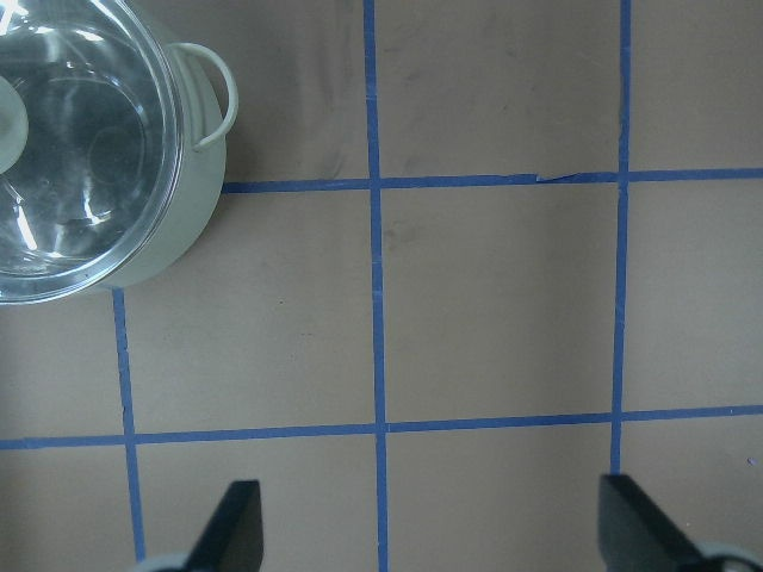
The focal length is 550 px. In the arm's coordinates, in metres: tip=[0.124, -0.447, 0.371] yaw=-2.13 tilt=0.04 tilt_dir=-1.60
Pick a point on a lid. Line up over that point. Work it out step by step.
Lid: at (88, 101)
Where the gripper would land: (384, 318)
Offset right in the picture ≈ -0.243 m
Offset up in the picture ≈ 0.192 m
Picture right, in the arm's axes = (cos(yaw), sin(yaw)) = (cos(-2.13), sin(-2.13)) = (-0.531, -0.848)
Picture up, in the arm's axes = (-sin(yaw), cos(yaw)) = (0.848, -0.531)
Move = offset right × picture right + offset up × picture up = -0.243 × (-0.531, -0.848) + 0.192 × (0.848, -0.531) = (0.292, 0.104) m
Goal = tip + move = (0.124, -0.447) + (0.292, 0.104) = (0.416, -0.343) m
Distance to move = √(0.292² + 0.104²) = 0.310 m
Lined up to begin with (within 0.02 m)? 0.310 ≥ 0.02, so no
